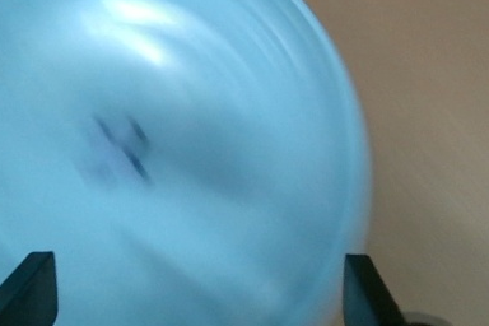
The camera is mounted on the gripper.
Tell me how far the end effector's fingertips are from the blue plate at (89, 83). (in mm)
90 mm

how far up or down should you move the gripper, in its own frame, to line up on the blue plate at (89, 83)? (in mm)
64 mm up

